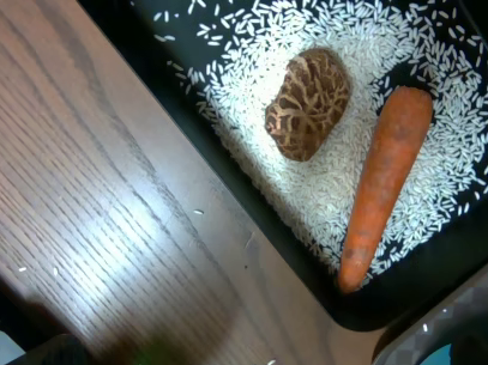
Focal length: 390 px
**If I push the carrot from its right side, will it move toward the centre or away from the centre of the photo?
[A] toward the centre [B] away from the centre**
A

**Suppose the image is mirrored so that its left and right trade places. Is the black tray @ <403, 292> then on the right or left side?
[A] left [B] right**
A

